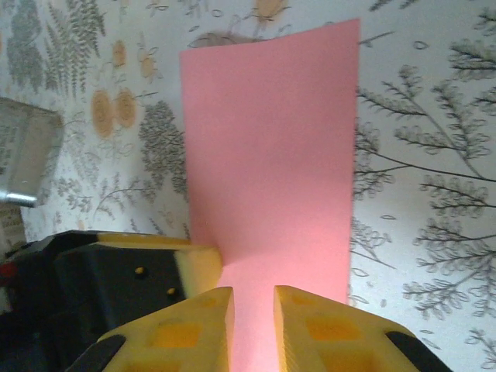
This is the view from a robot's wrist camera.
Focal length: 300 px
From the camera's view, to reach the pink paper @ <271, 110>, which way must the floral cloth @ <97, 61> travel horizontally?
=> right
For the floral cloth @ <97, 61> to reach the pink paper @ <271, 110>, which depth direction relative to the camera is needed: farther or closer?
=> closer
